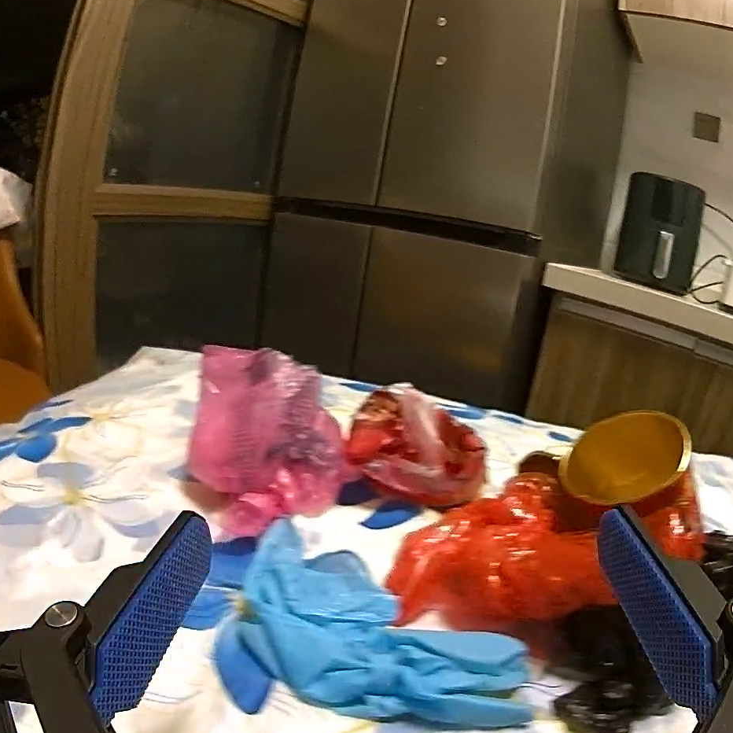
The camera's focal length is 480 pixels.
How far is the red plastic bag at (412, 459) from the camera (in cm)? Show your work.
Real size ≈ 6.4 cm
Endpoints: (388, 492), (446, 413)
Size in pixels = sqrt((446 - 388)^2 + (492 - 413)^2) = 98 px
Distance from the camera = focal length * real size / size in pixels = 480 * 6.4 / 98 = 31.3 cm
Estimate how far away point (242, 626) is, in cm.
17.8
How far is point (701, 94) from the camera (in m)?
1.073
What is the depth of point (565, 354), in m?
0.969
